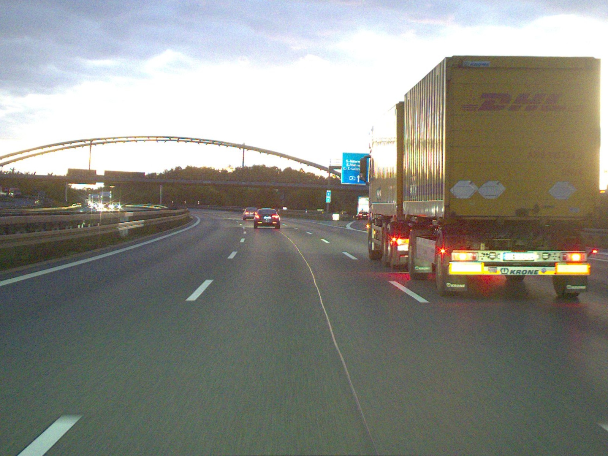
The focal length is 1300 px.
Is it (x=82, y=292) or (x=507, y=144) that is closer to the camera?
(x=507, y=144)

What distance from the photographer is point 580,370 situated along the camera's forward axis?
39.0 ft

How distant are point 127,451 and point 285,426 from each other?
1.31 meters

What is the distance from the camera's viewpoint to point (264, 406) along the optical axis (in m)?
9.74

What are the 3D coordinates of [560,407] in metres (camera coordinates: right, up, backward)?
(1.93, -1.34, -9.82)

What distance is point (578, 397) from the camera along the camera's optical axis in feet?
33.6

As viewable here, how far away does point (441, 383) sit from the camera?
1107cm

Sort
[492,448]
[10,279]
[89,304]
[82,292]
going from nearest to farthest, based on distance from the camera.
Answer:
1. [492,448]
2. [89,304]
3. [82,292]
4. [10,279]

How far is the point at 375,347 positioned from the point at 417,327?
2360mm

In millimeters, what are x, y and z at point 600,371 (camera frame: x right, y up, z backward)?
(2738, -1312, -12027)

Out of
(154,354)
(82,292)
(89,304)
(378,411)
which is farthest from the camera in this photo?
(82,292)

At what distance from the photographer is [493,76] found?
65.5ft

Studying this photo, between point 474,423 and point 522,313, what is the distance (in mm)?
9487

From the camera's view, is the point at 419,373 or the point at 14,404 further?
the point at 419,373

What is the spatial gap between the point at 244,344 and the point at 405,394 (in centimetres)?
406

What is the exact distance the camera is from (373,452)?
796 centimetres

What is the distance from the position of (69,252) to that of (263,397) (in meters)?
26.1

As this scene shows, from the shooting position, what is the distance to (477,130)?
20.0 meters

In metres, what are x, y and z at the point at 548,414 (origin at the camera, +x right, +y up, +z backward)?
(1.78, -1.35, -9.49)

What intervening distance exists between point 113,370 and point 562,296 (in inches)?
459

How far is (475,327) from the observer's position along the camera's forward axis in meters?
16.2

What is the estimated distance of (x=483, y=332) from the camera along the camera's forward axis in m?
15.6

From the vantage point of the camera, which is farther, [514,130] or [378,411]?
[514,130]
